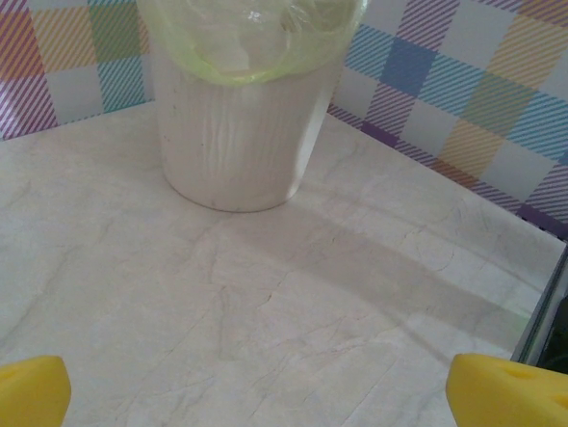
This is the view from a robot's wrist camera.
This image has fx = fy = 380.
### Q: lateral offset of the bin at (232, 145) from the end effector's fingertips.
26 mm left

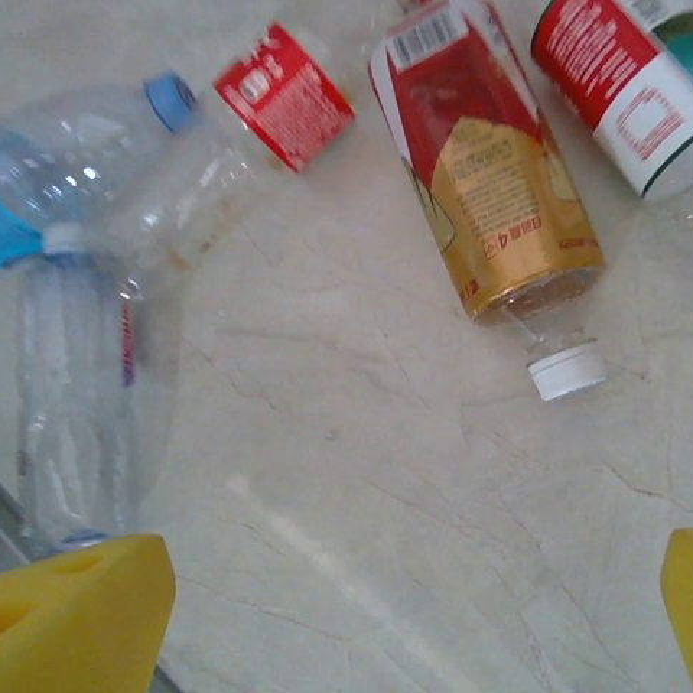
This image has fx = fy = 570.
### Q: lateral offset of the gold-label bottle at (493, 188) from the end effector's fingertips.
33 mm right

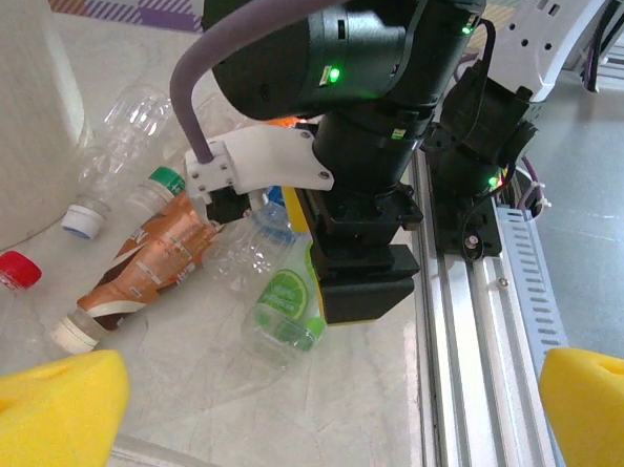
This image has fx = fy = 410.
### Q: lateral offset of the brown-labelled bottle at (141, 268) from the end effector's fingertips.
149 mm left

